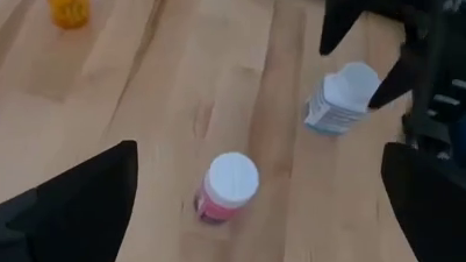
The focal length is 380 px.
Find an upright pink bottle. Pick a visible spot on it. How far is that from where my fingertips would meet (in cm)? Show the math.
Where the fingertips would meet: pixel (266, 162), depth ≈ 11.0 cm
Upright pink bottle: pixel (228, 189), depth ≈ 27.2 cm
Forward = object depth - fingertip depth = 27.2 - 11.0 = 16.2 cm
Right of the fingertips ≈ -1.3 cm
Down from the fingertips ≈ 4.8 cm
Total distance = √(forward² + right² + down²) = √(16.2² + (-1.3)² + 4.8²) = 16.9 cm
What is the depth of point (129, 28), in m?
0.422
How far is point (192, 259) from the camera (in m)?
0.314
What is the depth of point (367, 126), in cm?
43.3
